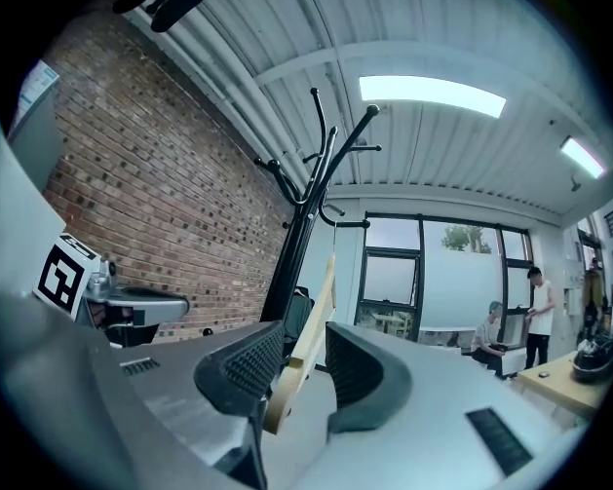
Looking through the camera, the point at (349, 313) is about 1.9 metres away.
The point at (358, 174) is at a depth of 2.0 metres.
Depth-wise, of the point at (343, 176) and the point at (232, 196), the nearer is the point at (232, 196).
